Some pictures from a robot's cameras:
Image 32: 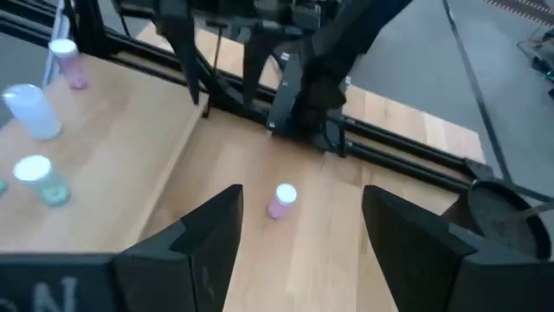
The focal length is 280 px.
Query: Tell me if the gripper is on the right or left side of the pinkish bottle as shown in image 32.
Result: right
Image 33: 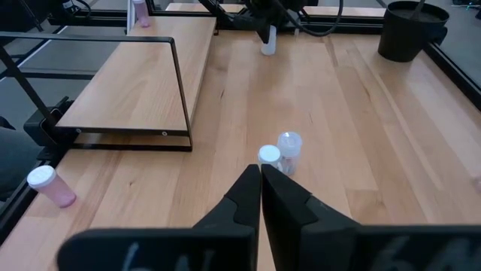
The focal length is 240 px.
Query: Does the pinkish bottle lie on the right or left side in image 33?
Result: left
